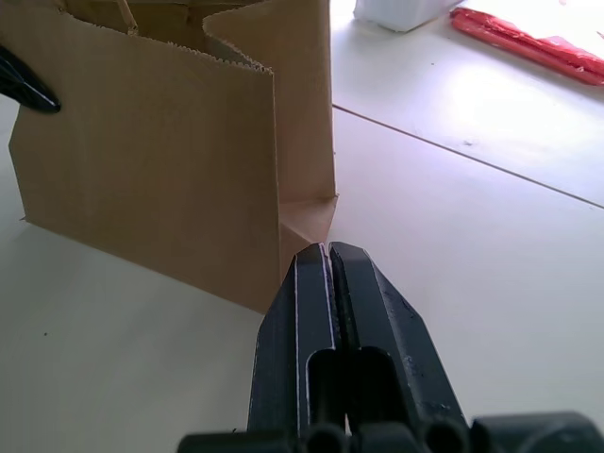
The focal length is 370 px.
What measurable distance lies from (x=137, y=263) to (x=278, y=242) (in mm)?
110

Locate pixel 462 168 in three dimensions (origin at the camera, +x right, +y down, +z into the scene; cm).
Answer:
(13.3, -4.7, 29.8)

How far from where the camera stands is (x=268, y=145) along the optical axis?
0.388ft

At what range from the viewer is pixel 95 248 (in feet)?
0.704

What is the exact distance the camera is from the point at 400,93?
36.2 centimetres

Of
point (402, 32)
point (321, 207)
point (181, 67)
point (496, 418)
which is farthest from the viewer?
point (402, 32)

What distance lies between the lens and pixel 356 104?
34.4cm

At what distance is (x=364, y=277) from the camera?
74 millimetres

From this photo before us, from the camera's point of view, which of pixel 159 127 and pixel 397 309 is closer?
pixel 397 309

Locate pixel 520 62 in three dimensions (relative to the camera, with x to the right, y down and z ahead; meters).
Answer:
(0.253, -0.186, 0.418)

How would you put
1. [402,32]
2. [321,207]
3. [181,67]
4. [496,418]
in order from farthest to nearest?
[402,32] → [321,207] → [181,67] → [496,418]

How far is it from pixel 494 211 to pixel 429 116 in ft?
0.382

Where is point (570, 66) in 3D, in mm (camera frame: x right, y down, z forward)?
(294, -172, 396)

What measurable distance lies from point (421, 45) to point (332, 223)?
0.297 meters

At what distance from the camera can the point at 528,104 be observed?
370 millimetres

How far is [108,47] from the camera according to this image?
124 millimetres

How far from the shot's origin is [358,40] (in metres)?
0.424

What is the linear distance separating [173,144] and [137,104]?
18mm

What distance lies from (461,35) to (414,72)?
117 mm

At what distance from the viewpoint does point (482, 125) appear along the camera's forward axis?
13.40 inches

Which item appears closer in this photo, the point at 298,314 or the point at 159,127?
the point at 298,314

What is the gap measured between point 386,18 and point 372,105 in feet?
0.553

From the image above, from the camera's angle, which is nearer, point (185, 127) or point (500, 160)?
point (185, 127)
